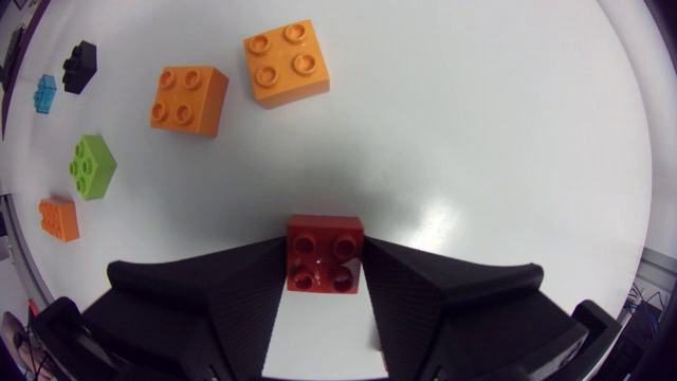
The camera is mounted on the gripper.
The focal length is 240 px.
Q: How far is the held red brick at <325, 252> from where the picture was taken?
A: Depth: 5.0 in.
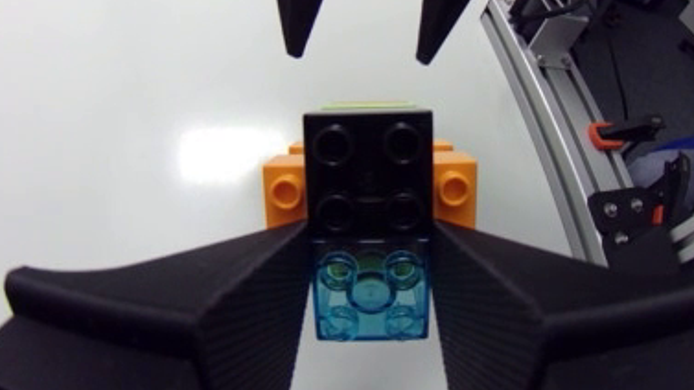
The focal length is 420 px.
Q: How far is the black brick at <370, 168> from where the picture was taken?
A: Depth: 4.2 in.
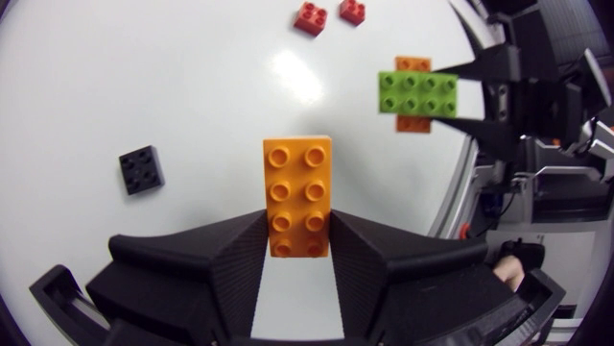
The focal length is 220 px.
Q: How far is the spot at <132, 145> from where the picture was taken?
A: Depth: 5.8 in.
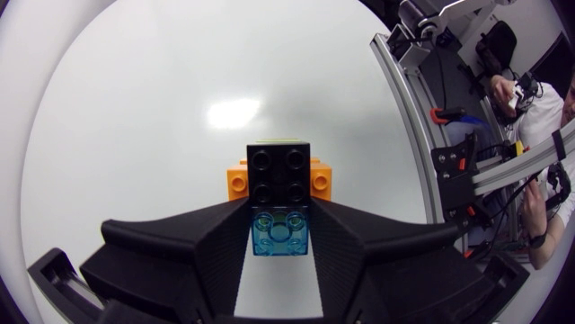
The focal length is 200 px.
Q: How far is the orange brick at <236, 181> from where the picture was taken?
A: Depth: 4.6 in.
